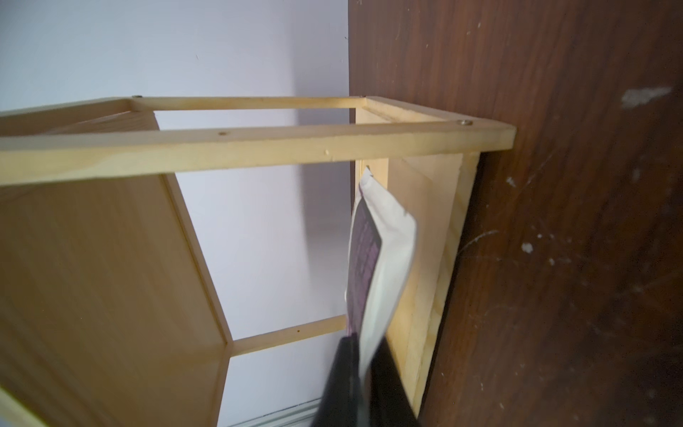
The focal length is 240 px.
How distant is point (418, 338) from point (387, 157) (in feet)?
0.423

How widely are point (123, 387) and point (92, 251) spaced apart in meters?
0.080

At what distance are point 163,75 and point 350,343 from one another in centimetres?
40.9

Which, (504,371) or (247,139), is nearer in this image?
(247,139)

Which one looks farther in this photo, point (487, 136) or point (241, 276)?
point (241, 276)

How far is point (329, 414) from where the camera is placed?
0.061 meters

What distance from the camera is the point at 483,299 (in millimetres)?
136

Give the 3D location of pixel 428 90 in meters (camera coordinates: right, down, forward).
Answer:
(0.053, -0.079, 0.162)

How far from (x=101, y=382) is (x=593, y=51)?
0.841 ft

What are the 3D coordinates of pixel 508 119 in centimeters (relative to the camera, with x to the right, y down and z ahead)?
(7.0, -4.0, 10.6)

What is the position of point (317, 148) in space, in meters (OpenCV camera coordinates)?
(-0.012, -0.022, 0.085)

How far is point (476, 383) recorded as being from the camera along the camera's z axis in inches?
5.88

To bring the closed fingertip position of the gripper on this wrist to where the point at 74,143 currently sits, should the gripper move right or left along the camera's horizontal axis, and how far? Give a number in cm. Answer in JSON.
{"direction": "left", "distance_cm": 8.4}

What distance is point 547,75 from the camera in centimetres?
9.0

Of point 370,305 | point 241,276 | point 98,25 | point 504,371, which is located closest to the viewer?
point 370,305

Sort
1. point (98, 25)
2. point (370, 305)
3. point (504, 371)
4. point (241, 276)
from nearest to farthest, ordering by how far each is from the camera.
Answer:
point (370, 305), point (504, 371), point (98, 25), point (241, 276)

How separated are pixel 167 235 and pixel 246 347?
19.7 cm

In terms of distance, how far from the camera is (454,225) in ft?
0.393

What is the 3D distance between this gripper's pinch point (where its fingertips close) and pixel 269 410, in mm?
875

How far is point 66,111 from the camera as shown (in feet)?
0.440

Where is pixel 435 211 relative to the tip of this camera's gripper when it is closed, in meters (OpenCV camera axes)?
(0.046, -0.053, 0.034)

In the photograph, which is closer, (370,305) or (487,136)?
(370,305)

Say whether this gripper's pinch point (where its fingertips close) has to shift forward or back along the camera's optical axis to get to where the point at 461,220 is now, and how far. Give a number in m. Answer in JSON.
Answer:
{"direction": "forward", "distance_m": 0.024}

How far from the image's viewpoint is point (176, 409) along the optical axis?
19.4 cm

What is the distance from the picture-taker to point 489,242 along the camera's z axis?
4.98 inches

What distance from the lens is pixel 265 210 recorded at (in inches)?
17.48

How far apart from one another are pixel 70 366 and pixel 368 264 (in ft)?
0.496
